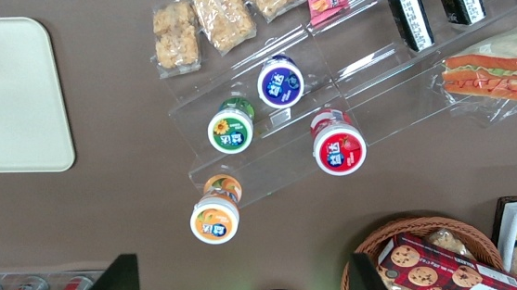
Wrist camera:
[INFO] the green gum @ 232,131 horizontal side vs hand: left
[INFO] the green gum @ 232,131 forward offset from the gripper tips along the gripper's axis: 288 millimetres
